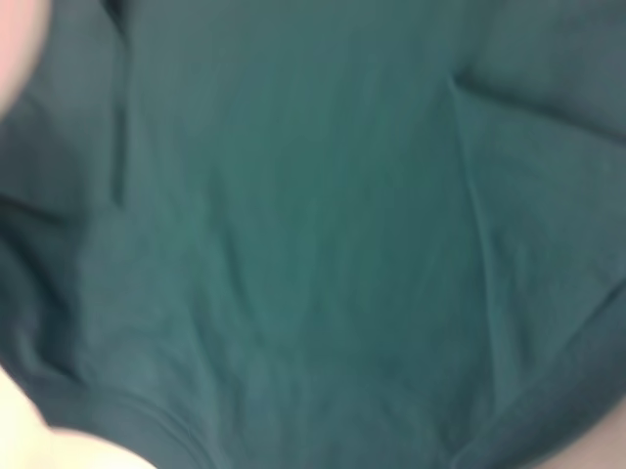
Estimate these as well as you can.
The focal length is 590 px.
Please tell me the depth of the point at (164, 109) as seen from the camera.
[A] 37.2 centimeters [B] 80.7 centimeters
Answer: [A]
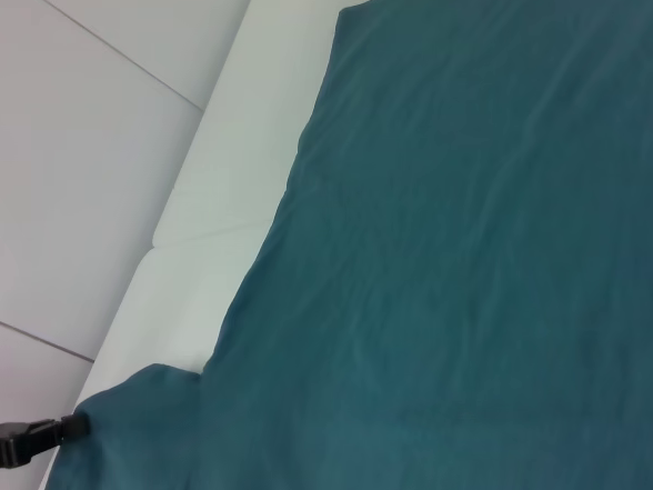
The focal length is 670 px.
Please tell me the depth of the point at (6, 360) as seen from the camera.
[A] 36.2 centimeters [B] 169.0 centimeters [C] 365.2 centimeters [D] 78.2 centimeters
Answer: [D]
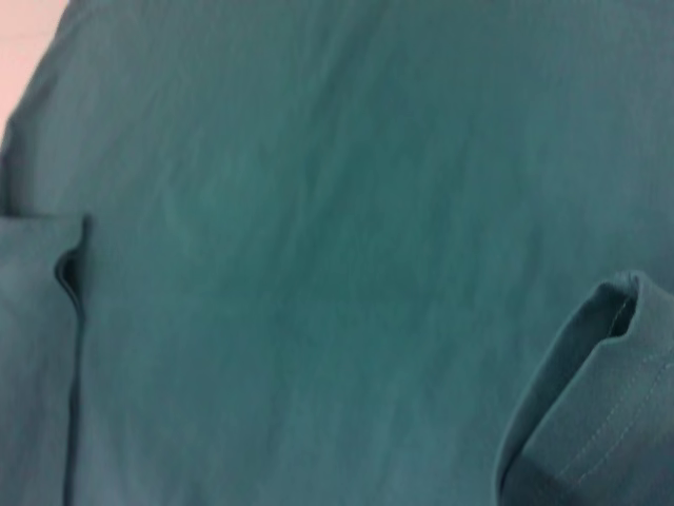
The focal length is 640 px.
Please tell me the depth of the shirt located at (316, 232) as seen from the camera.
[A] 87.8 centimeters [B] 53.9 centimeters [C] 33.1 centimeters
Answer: [C]
